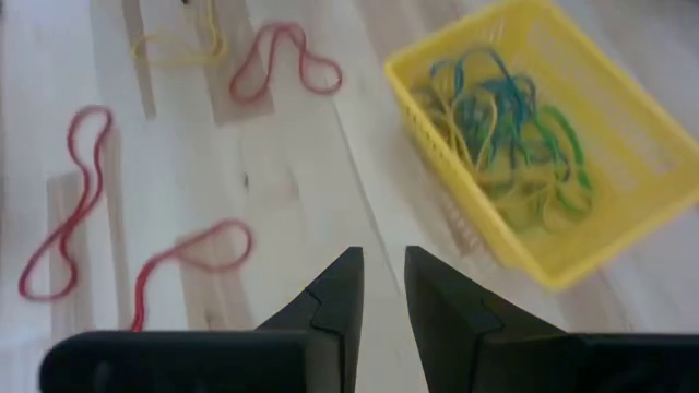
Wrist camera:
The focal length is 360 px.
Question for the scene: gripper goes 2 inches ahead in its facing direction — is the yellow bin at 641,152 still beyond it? yes
